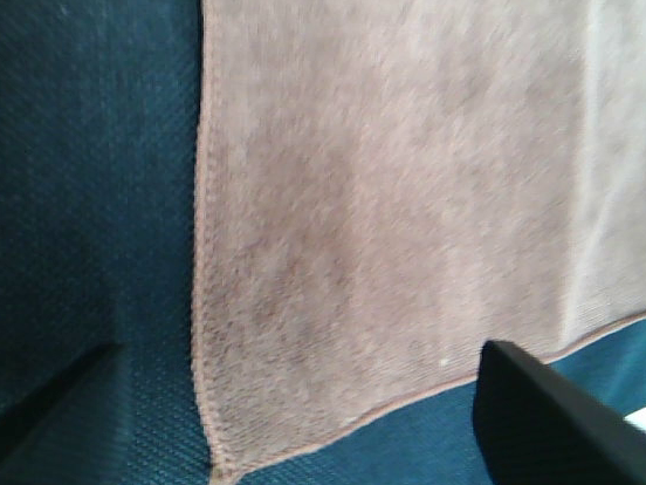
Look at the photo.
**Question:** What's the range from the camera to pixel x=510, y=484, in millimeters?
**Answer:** 107 mm

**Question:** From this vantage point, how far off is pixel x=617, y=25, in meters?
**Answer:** 0.248 m

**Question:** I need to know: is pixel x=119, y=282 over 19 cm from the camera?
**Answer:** nope

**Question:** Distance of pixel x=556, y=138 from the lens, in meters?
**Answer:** 0.229 m

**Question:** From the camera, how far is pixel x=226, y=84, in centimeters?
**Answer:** 13.4 cm

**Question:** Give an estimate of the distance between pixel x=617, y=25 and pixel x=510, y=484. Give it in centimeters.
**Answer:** 21.5 cm

